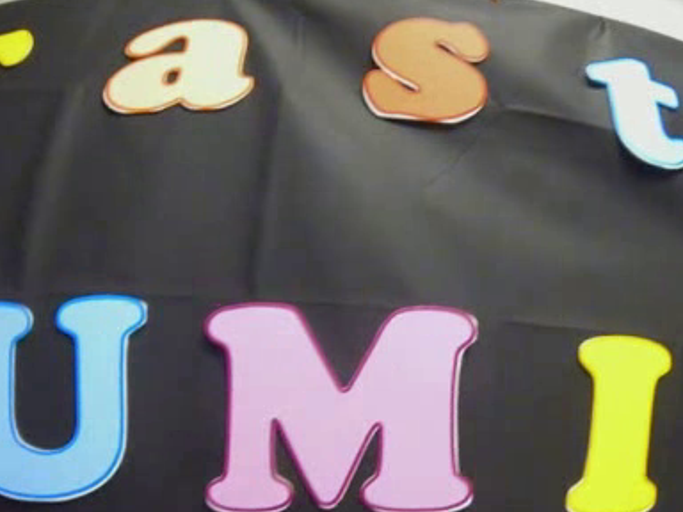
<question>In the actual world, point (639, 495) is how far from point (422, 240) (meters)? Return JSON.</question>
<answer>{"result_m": 0.56}</answer>
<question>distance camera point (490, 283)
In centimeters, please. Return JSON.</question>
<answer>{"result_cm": 83}</answer>
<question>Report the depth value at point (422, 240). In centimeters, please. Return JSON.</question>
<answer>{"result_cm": 85}</answer>
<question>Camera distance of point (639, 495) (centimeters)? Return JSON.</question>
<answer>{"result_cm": 74}</answer>
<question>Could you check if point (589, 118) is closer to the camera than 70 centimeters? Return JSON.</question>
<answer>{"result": false}</answer>
